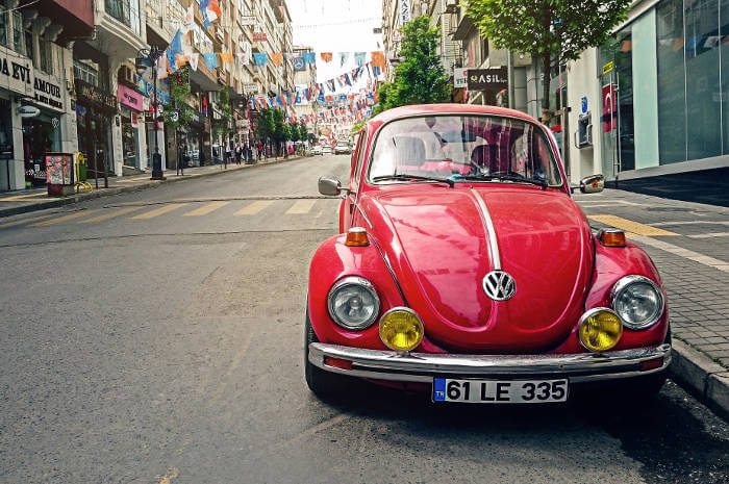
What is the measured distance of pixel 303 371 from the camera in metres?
4.15

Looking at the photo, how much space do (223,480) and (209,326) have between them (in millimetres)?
2563

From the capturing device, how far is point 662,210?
1219 centimetres

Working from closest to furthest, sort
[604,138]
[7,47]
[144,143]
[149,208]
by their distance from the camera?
[149,208], [604,138], [7,47], [144,143]

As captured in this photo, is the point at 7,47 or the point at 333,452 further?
the point at 7,47

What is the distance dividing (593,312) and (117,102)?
3462 centimetres

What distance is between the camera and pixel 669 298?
532 centimetres

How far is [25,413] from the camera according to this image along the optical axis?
3496 mm

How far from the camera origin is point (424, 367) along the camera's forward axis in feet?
10.0

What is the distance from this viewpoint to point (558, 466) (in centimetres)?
287

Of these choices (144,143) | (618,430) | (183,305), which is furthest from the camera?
(144,143)

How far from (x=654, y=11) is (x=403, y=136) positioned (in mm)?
13083

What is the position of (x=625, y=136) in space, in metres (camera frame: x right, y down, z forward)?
(6.62, -2.67, 17.56)

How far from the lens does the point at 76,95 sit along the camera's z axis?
96.7 feet

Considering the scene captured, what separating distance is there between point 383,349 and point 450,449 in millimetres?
526

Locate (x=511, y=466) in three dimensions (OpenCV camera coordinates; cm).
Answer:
(61, 93, 287)

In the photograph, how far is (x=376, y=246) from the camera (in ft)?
11.9

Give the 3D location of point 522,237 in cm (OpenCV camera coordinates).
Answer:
(79, -2, 348)

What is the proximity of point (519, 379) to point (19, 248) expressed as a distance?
28.9ft

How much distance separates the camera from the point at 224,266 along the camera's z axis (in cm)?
773

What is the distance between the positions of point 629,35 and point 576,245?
50.8 ft

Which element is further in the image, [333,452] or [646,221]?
[646,221]

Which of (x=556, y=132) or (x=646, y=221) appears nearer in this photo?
(x=646, y=221)
